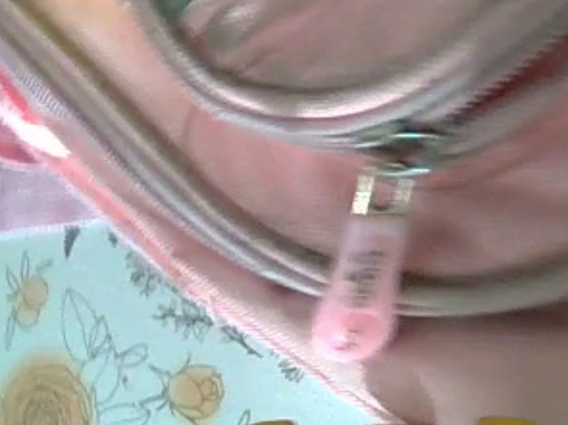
Input: Should the zip slider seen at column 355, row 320 go down or up in the frame in order to reach the backpack seen at column 524, row 60?
Output: up
Input: Going by the photo, to move the backpack seen at column 524, row 60 to where the zip slider is, would you go right or left?
Output: left
